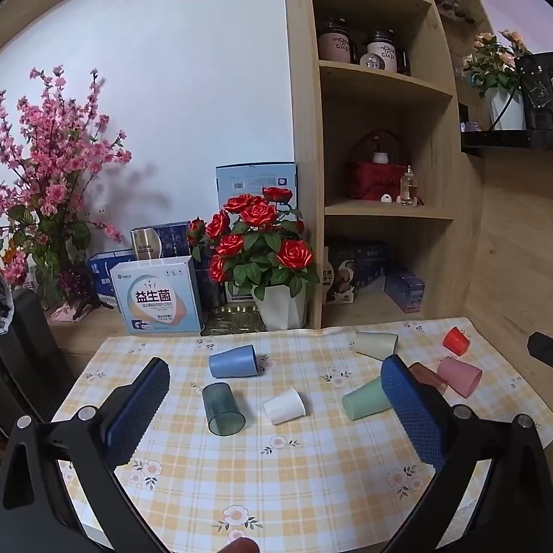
To sit at the horizontal centre of the frame, the pink cup at (x=460, y=376) should move left.
For the white cup at (x=284, y=406) to get to the pink cup at (x=460, y=376), it must be dragged across the image to the right.
direction to move the blue cup at (x=232, y=362) to reach the pink cup at (x=460, y=376), left or right: right
